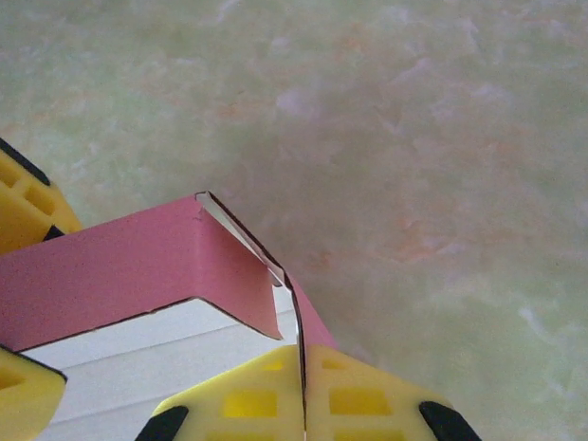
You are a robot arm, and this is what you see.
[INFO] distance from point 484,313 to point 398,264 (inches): 2
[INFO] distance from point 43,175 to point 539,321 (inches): 9
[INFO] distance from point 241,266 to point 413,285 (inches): 5
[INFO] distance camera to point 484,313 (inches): 7
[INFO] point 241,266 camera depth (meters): 0.10
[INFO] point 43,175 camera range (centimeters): 13
